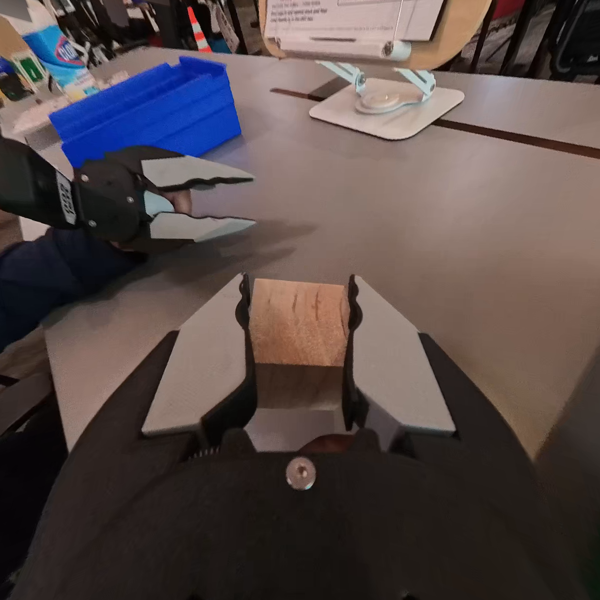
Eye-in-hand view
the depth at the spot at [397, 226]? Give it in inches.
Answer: About 11.1 in.
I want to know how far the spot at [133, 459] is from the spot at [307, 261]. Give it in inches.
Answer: About 9.5 in.
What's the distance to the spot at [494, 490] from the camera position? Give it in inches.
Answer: About 2.0 in.
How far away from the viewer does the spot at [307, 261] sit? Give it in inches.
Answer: About 11.0 in.
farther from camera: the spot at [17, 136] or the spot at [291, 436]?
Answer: The spot at [17, 136].
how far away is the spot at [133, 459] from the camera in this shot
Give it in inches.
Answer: About 2.2 in.
